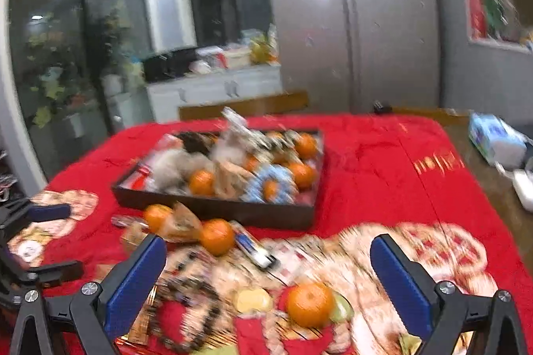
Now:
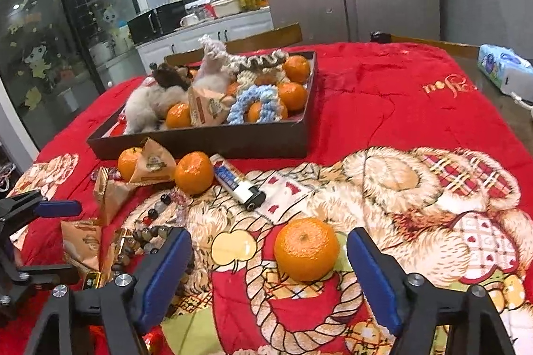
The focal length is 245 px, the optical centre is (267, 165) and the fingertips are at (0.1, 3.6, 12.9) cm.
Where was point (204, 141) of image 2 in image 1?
[225, 210]
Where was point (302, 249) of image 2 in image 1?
[309, 304]
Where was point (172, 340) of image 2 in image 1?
out of view
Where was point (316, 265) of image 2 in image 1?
[318, 315]
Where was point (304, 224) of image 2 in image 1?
[310, 286]
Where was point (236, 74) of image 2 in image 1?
[254, 150]
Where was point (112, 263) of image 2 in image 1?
[148, 306]
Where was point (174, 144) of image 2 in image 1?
[199, 208]
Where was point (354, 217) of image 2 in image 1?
[347, 282]
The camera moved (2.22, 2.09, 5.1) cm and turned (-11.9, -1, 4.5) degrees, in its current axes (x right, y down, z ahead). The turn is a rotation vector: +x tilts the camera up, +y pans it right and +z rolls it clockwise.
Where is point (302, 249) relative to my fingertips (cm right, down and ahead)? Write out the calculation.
In image 1: (309, 304)
Lens distortion: too large to triangulate
Estimated depth ≈ 12.6 cm
Right of the camera ≈ 1.9 cm
Down from the camera ≈ 4.5 cm
From the fingertips = (right, down, depth) - fingertips = (1.9, 4.5, 12.6) - (0.1, 3.6, 12.9) = (1.8, 0.9, -0.3) cm
Between the fingers? yes
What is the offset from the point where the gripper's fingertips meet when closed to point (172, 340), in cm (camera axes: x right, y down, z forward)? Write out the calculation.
In image 1: out of view, so can't triangulate
Estimated depth ≈ 11.4 cm
Right of the camera ≈ -5.9 cm
Down from the camera ≈ 10.9 cm
From the fingertips = (right, down, depth) - fingertips = (-5.9, 10.9, 11.4) - (0.1, 3.6, 12.9) = (-6.0, 7.3, -1.5) cm
Between the fingers? no
